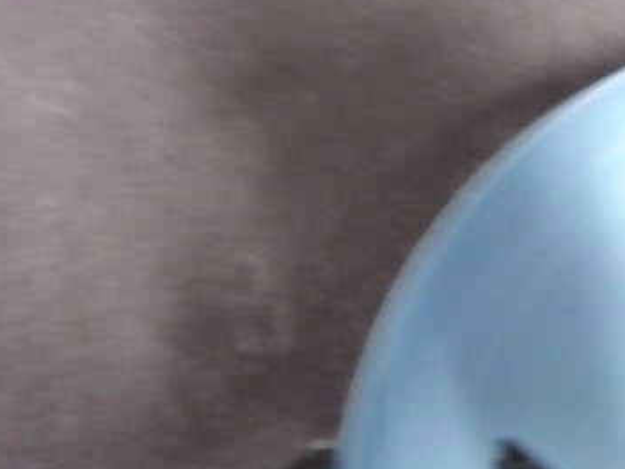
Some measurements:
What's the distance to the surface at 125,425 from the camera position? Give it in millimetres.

182 millimetres

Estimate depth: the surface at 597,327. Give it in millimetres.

164 millimetres

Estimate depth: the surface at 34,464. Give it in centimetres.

18.2 centimetres

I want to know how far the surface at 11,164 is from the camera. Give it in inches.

8.0 inches

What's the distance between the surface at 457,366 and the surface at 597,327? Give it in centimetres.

3.3 centimetres

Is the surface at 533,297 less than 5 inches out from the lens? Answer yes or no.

no

